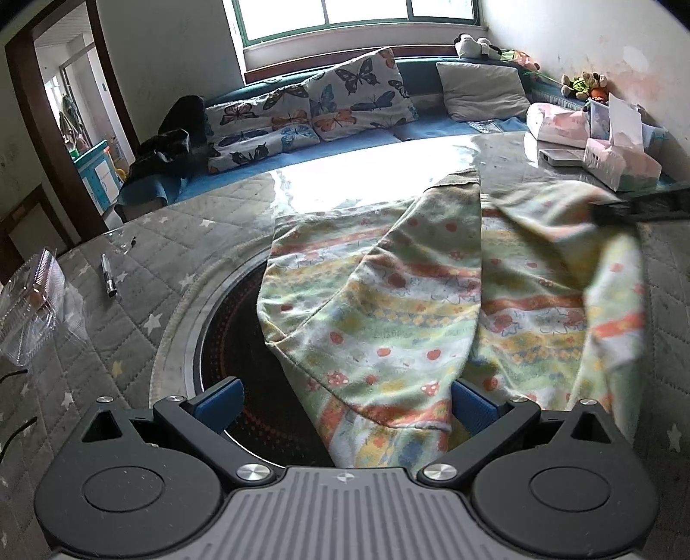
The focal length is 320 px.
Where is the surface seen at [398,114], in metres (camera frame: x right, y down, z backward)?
(0.282, -1.049, -1.553)

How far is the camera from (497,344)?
0.656 ft

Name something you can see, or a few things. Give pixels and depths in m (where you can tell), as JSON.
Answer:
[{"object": "dark round inset", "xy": [242, 345], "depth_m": 0.244}, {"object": "pen", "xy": [108, 276], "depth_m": 0.337}, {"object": "quilted worktop", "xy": [142, 241], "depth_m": 0.399}, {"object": "patterned garment", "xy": [388, 310], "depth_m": 0.231}, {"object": "clear plastic box", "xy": [32, 302]}]

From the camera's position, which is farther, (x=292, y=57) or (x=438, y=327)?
(x=292, y=57)

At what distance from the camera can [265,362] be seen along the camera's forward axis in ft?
0.753

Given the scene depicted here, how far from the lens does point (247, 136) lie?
1.483 meters

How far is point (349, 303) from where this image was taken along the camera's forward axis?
9.01 inches

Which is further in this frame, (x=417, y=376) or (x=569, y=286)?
(x=569, y=286)

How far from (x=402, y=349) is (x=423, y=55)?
2392 mm

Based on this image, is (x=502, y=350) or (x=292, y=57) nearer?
(x=502, y=350)

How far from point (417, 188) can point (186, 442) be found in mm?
368

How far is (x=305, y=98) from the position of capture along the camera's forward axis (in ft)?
4.823

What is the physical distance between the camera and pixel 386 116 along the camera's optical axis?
1.541 metres

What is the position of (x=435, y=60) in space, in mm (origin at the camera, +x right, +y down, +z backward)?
(544, -1514, -1521)

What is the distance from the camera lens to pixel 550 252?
0.247 m

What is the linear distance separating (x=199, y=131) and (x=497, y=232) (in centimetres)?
172.8

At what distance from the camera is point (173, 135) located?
1153mm

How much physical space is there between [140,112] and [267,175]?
5.914 ft
